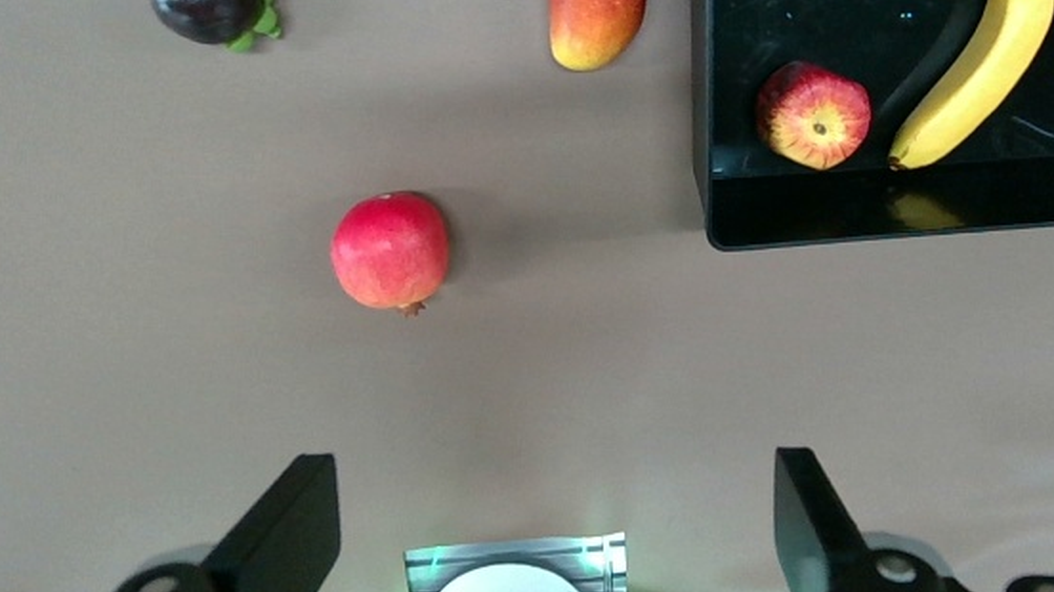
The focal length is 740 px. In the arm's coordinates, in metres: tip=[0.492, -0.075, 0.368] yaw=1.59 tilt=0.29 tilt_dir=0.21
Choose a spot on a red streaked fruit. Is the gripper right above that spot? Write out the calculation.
Red streaked fruit: at (392, 237)
Going straight down, the gripper lands at: (560, 83)
Error right in the image ≈ -0.113 m
Error up in the image ≈ -0.084 m
Image right, in the arm's axes = (cos(yaw), sin(yaw)) = (cos(1.59), sin(1.59)) = (-0.019, 1.000)
Image up, in the arm's axes = (-sin(yaw), cos(yaw)) = (-1.000, -0.019)
Move = error right × image right + error up × image up = -0.113 × (-0.019, 1.000) + (-0.084) × (-1.000, -0.019) = (0.086, -0.111) m
Goal = tip + move = (0.492, -0.075) + (0.086, -0.111) = (0.578, -0.186) m
Length of the move = √(0.086² + (-0.111)²) = 0.140 m
Lined up (within 0.02 m)? 0.140 ≥ 0.02, so no
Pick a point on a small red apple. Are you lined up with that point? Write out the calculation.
Small red apple: at (816, 113)
Going straight down, the gripper lands at: (560, 83)
Error right in the image ≈ 0.162 m
Error up in the image ≈ -0.010 m
Image right, in the arm's axes = (cos(yaw), sin(yaw)) = (cos(1.59), sin(1.59)) = (-0.019, 1.000)
Image up, in the arm's axes = (-sin(yaw), cos(yaw)) = (-1.000, -0.019)
Move = error right × image right + error up × image up = 0.162 × (-0.019, 1.000) + (-0.010) × (-1.000, -0.019) = (0.007, 0.162) m
Goal = tip + move = (0.492, -0.075) + (0.007, 0.162) = (0.499, 0.087) m
Length of the move = √(0.007² + 0.162²) = 0.162 m
Lined up (within 0.02 m)? 0.162 ≥ 0.02, so no
